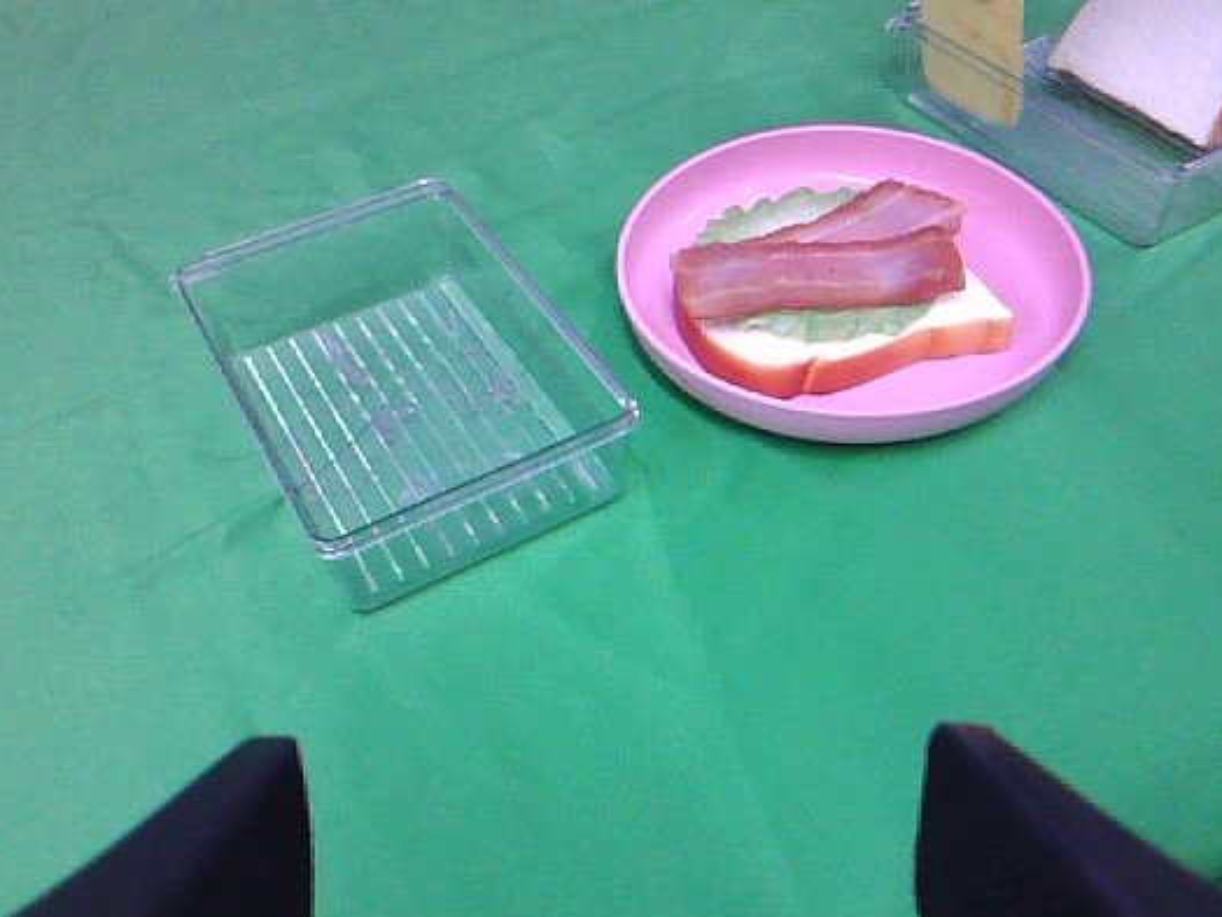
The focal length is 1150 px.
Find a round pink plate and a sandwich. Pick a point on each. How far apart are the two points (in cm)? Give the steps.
Round pink plate: at (1020, 243), depth ≈ 54.9 cm
Sandwich: at (808, 290), depth ≈ 50.8 cm
Gap in the image plane ≈ 11.1 cm
Depth gap = 54.9 − 50.8 = 4.1 cm
Total distance = √(gap in the image plane² + depth gap²) = √(11.1² + 4.1²) = 11.8 cm
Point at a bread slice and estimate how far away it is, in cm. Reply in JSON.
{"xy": [1176, 59], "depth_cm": 61.0}
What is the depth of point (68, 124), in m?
0.685
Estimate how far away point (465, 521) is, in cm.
43.5
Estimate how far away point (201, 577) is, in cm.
45.8
